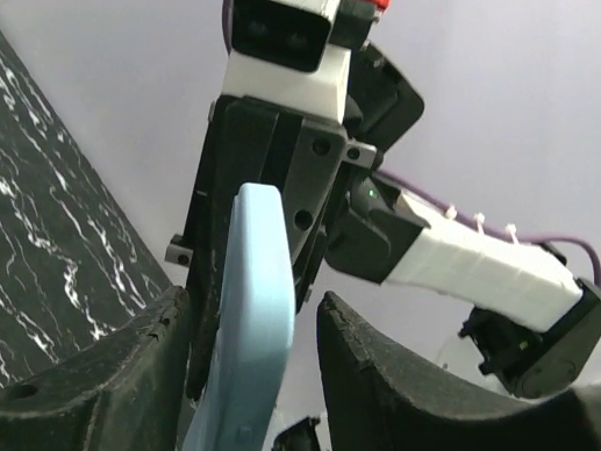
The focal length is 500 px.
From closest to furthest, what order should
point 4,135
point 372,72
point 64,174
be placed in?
point 372,72 → point 4,135 → point 64,174

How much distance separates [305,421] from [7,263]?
1.171 ft

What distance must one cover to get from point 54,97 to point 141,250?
0.28 meters

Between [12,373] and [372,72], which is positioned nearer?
[372,72]

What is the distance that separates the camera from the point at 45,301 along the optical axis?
0.49 metres

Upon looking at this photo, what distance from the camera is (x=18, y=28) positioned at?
2.512ft

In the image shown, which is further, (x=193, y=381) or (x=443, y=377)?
(x=193, y=381)

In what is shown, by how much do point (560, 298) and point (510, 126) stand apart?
372 mm

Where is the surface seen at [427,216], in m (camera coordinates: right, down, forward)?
(0.090, -0.006, 0.370)

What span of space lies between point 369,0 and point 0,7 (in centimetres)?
78.0

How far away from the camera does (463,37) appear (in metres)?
0.72

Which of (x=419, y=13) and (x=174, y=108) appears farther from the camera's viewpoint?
(x=174, y=108)

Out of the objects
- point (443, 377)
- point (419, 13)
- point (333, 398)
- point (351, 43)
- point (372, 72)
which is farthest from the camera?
point (419, 13)

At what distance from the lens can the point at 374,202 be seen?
0.34 meters

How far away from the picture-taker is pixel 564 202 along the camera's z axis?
74.8cm

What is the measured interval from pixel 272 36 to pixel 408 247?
0.19m

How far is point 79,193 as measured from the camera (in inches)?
26.54

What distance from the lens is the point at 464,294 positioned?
409 mm

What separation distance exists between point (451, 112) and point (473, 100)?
33 millimetres

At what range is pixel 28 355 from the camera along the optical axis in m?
0.42

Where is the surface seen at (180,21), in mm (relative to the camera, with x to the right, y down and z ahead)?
(-184, -313, 763)

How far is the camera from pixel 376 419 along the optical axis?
0.07 meters

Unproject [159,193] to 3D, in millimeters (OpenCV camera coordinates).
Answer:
(-231, -52, 810)
